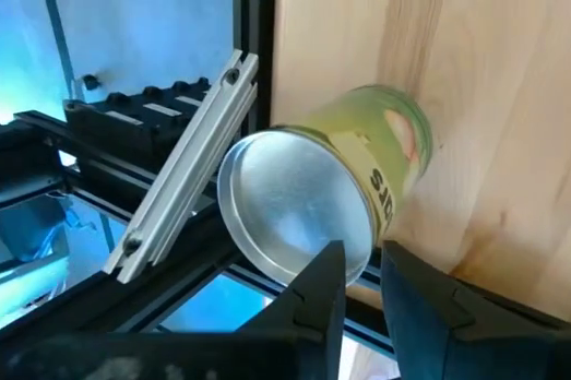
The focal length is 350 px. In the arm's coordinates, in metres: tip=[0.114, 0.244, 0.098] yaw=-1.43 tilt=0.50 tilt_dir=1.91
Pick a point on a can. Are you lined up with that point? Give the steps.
Can: at (318, 176)
Spot straight below the gripper: (392, 225)
Offset right in the picture ≈ -0.025 m
Offset up in the picture ≈ 0.017 m
Picture right, in the arm's axes = (cos(yaw), sin(yaw)) = (cos(-1.43), sin(-1.43)) = (0.140, -0.990)
Picture up, in the arm's axes = (-sin(yaw), cos(yaw)) = (0.990, 0.140)
Move = offset right · picture right + offset up · picture up = -0.025 · (0.140, -0.990) + 0.017 · (0.990, 0.140) = (0.013, 0.027) m
Target = tip + move = (0.114, 0.244) + (0.013, 0.027) = (0.127, 0.271) m
Distance to move = √(0.013² + 0.027²) = 0.030 m
Lined up (within 0.02 m)? 0.030 ≥ 0.02, so no
